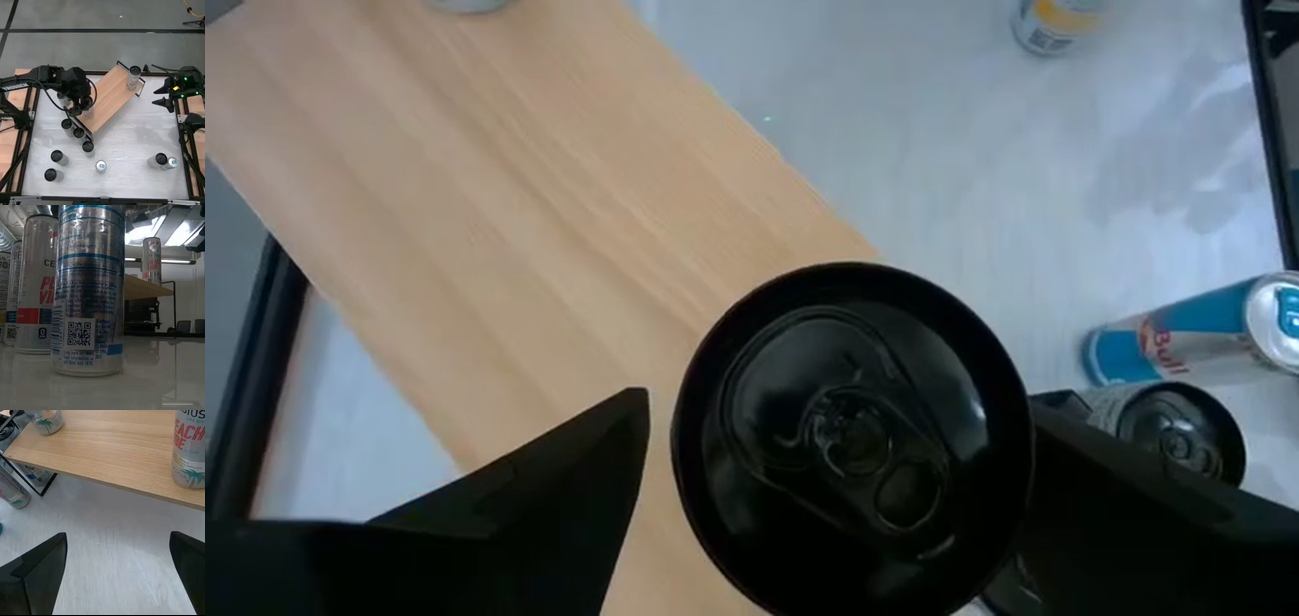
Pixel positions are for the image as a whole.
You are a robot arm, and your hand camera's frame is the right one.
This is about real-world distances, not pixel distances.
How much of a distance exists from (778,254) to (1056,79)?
1.150 feet

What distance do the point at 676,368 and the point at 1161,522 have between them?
0.193 metres

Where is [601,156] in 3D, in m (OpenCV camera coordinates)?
(-0.073, -0.074, 0.259)

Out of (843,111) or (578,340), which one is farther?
(843,111)

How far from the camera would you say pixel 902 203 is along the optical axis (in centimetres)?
42.0

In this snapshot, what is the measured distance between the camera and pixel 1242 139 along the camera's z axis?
0.444m

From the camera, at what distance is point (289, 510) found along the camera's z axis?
352mm

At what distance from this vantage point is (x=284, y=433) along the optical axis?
362mm

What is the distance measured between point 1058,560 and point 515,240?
237mm

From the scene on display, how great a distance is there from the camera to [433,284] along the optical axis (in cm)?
24.2

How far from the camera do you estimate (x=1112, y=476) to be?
0.228 ft

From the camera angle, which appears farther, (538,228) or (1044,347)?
(1044,347)

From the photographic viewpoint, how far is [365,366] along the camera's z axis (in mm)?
374

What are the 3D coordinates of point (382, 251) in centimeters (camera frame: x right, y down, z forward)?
(-16.7, -2.8, 24.5)

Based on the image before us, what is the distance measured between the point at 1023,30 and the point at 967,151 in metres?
0.116

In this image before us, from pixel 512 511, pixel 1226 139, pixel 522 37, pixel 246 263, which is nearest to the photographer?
pixel 512 511

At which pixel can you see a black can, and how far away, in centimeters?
[851, 440], 8.8 centimeters

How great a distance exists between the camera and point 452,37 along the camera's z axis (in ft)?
0.886
